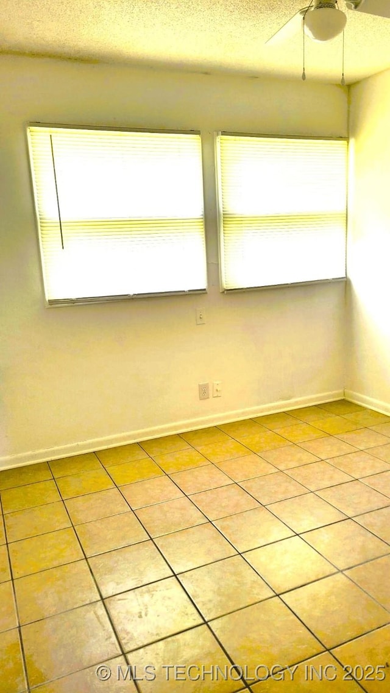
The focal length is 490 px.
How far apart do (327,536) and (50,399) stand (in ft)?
6.30

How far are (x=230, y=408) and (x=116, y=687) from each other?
2.40m

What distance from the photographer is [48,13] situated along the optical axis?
233 centimetres

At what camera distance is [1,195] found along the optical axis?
114 inches

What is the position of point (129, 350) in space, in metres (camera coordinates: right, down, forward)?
(-0.46, 0.03, 3.38)

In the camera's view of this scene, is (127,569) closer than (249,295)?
Yes

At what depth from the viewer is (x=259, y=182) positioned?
140 inches

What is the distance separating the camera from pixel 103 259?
316cm

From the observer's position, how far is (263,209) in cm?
359

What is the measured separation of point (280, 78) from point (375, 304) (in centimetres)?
182

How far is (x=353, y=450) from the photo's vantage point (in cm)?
315

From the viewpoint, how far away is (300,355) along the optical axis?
3982mm

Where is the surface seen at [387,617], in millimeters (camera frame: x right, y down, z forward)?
(693, 978, 1749)

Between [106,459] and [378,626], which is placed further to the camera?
[106,459]

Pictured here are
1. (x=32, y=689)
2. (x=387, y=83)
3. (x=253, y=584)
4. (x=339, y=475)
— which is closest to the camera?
(x=32, y=689)

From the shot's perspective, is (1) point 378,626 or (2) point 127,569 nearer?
(1) point 378,626

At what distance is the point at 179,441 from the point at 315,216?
203cm

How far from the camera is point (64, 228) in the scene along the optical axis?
305 centimetres

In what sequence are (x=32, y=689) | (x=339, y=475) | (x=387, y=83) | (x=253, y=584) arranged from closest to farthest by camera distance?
1. (x=32, y=689)
2. (x=253, y=584)
3. (x=339, y=475)
4. (x=387, y=83)

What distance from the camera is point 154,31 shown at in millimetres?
2598

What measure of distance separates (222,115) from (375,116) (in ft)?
3.82

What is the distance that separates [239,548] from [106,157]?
2416 millimetres

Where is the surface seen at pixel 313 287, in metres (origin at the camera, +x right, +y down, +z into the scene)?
(0.96, -0.48, 3.93)
